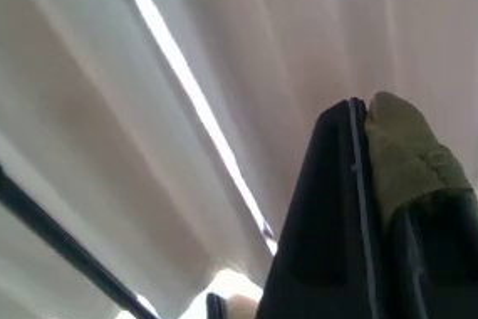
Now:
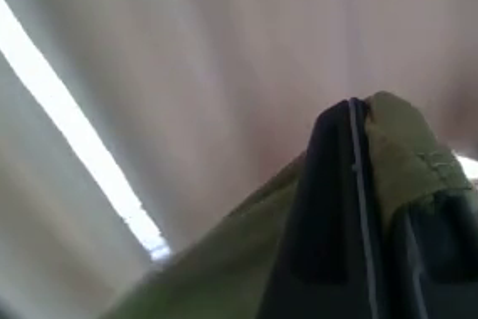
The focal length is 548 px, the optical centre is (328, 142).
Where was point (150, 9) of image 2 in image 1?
out of view
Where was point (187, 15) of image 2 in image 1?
out of view
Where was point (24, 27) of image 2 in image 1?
out of view
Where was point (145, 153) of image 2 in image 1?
[261, 129]
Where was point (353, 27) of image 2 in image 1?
out of view
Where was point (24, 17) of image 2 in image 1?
out of view
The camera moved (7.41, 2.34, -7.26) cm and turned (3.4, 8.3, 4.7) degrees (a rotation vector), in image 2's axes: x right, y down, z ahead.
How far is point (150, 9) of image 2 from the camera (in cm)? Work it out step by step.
Same point in image 1: out of view, so can't triangulate
Depth ~ 69.2 cm
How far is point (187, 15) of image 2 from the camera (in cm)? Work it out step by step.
Same point in image 1: out of view, so can't triangulate
Depth ~ 68.9 cm
